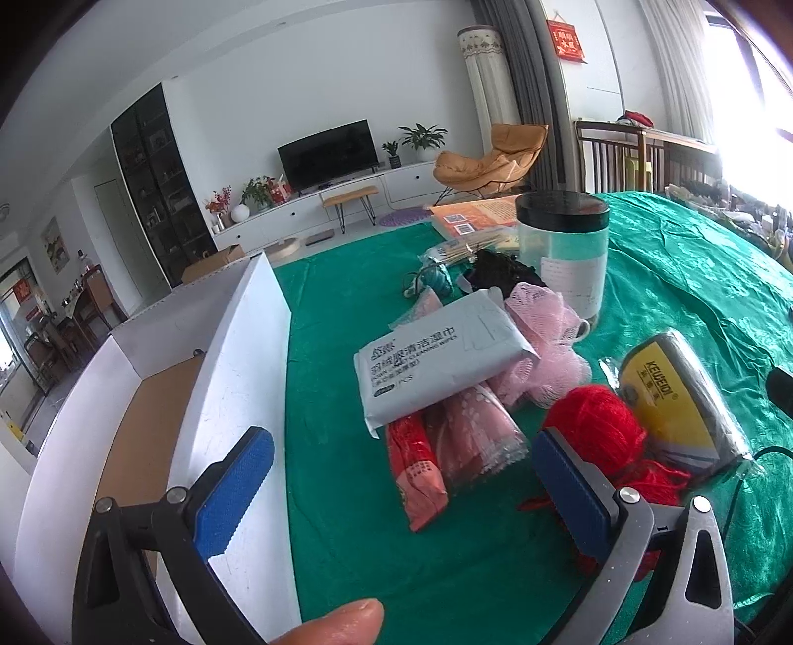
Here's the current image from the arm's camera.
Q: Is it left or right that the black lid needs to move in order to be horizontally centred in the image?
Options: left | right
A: left
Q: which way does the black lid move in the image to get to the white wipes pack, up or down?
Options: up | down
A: down
